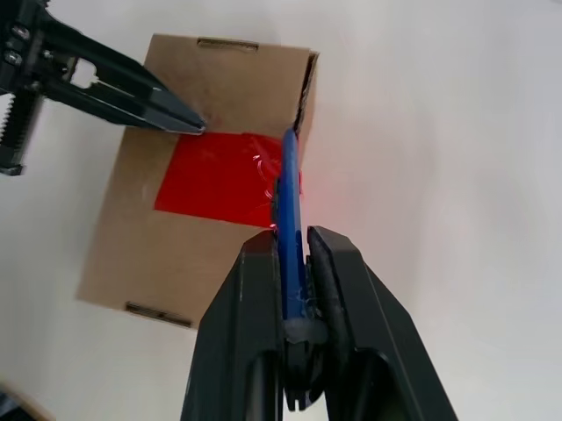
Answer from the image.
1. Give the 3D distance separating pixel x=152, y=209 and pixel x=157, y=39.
9.4 centimetres
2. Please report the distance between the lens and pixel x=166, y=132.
17.2 centimetres
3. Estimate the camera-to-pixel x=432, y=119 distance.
21.8 centimetres
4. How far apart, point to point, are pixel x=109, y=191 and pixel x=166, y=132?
4.1 centimetres
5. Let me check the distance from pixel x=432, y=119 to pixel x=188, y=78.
15.0 centimetres
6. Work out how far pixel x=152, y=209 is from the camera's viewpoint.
16.2 centimetres
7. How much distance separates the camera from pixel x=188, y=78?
17.7 centimetres
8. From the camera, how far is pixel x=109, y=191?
17.0 centimetres
